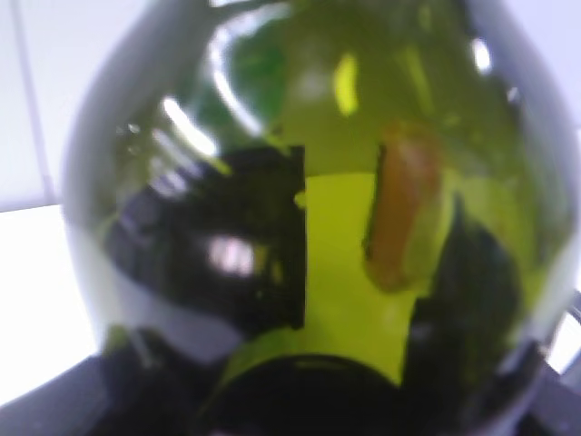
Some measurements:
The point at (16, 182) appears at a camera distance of 40 cm.
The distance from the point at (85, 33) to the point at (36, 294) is 22 cm.
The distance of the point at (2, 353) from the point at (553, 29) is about 55 cm.
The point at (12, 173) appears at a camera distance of 40 cm.
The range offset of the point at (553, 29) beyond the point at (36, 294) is 17 cm.
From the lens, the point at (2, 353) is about 25 cm away.
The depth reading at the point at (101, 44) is 38 cm.
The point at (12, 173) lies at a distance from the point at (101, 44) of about 14 cm.
